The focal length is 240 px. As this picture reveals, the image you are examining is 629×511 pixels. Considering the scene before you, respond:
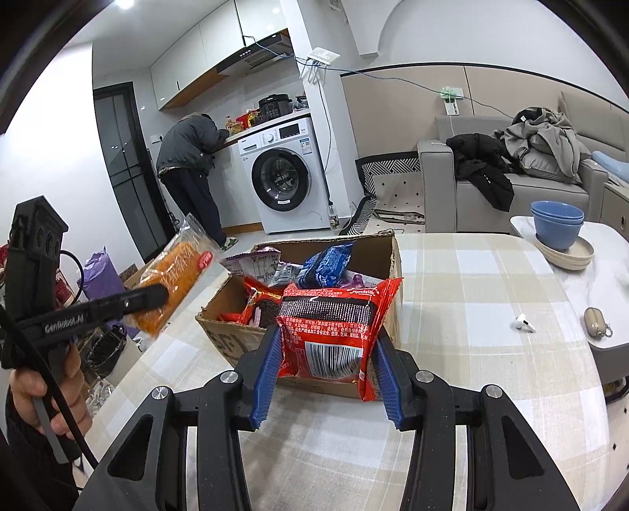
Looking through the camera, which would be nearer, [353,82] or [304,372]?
[304,372]

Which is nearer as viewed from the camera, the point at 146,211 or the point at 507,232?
the point at 507,232

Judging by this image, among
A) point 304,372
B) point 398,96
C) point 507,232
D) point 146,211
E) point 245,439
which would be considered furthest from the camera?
point 146,211

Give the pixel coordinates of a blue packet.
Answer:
(328, 263)

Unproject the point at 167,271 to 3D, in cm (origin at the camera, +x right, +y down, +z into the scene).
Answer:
(-19.2, -0.2, 24.9)

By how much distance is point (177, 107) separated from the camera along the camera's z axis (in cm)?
210.6

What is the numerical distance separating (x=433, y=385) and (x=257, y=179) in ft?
6.953

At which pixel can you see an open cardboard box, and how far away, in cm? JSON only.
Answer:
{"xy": [223, 337], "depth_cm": 23.8}

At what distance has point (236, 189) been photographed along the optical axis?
2.180 m

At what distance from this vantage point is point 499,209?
113.7 cm

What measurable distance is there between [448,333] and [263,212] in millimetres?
2179

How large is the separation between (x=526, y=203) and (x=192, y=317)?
1727 mm

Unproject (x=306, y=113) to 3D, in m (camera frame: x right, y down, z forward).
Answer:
(-0.150, -1.244, 1.578)

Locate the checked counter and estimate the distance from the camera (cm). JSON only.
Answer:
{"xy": [471, 283], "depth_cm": 35.1}

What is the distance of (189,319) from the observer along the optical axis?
0.441 m

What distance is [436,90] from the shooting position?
146.1cm

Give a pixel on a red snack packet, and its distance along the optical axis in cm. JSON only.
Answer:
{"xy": [334, 326], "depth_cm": 10.8}

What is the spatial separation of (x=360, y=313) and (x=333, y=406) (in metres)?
0.190

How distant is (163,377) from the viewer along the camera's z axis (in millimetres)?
314

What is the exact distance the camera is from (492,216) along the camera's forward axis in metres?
1.202

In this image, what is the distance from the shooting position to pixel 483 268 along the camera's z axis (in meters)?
0.375
